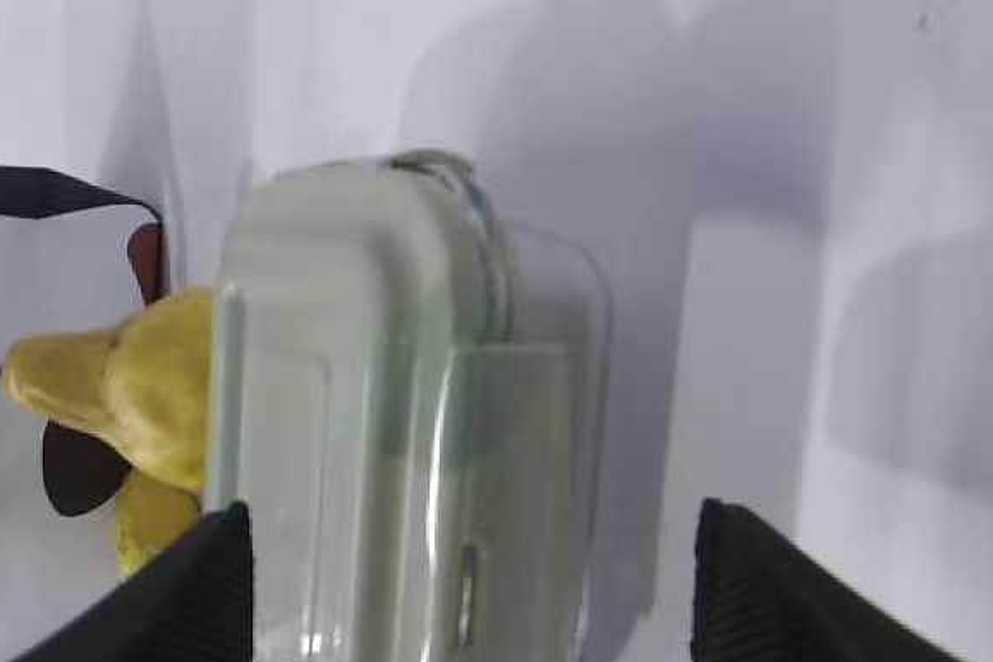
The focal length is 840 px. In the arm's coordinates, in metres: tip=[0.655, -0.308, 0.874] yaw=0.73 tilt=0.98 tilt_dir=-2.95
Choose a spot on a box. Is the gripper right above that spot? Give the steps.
Box: at (389, 499)
Where the gripper would land: (727, 514)
Offset right in the picture ≈ -0.027 m
Offset up in the picture ≈ 0.006 m
Picture right, in the arm's axes = (cos(yaw), sin(yaw)) = (cos(0.73), sin(0.73)) = (0.745, 0.667)
Picture up, in the arm's axes = (-sin(yaw), cos(yaw)) = (-0.667, 0.745)
Move = offset right × picture right + offset up × picture up = -0.027 × (0.745, 0.667) + 0.006 × (-0.667, 0.745) = (-0.024, -0.014) m
Goal = tip + move = (0.655, -0.308) + (-0.024, -0.014) = (0.631, -0.322) m
Distance to move = √((-0.024)² + (-0.014)²) = 0.028 m
Lined up (within 0.02 m)? 0.028 ≥ 0.02, so no
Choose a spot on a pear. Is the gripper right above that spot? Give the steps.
Pear: at (138, 404)
Where the gripper would land: (727, 514)
Offset right in the picture ≈ -0.173 m
Offset up in the picture ≈ 0.020 m
Picture right, in the arm's axes = (cos(yaw), sin(yaw)) = (cos(0.73), sin(0.73)) = (0.745, 0.667)
Picture up, in the arm's axes = (-sin(yaw), cos(yaw)) = (-0.667, 0.745)
Move = offset right × picture right + offset up × picture up = -0.173 × (0.745, 0.667) + 0.020 × (-0.667, 0.745) = (-0.142, -0.100) m
Goal = tip + move = (0.655, -0.308) + (-0.142, -0.100) = (0.513, -0.408) m
Distance to move = √((-0.142)² + (-0.100)²) = 0.174 m
Lined up (within 0.02 m)? 0.174 ≥ 0.02, so no
